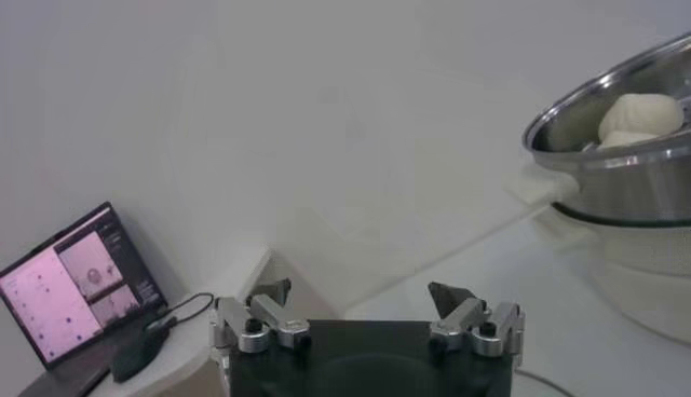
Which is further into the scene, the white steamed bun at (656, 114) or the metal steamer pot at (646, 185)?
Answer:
The white steamed bun.
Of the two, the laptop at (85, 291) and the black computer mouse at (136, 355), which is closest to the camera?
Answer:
The black computer mouse.
